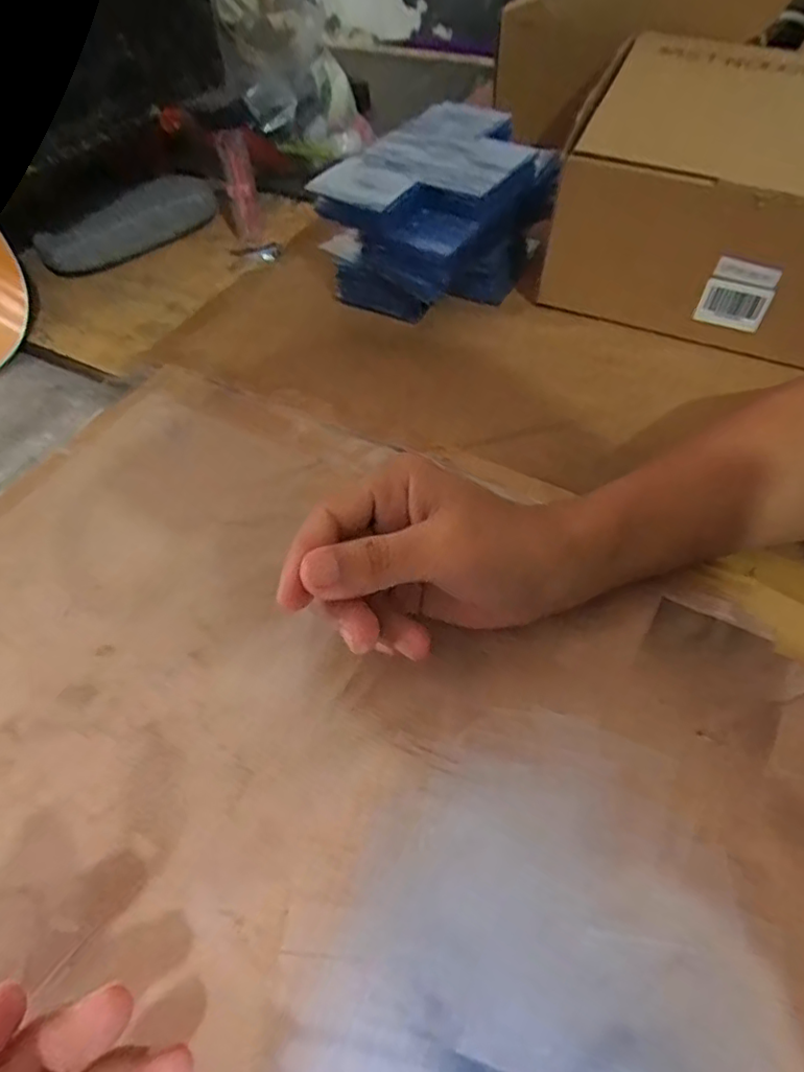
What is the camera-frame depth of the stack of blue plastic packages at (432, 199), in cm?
47.1
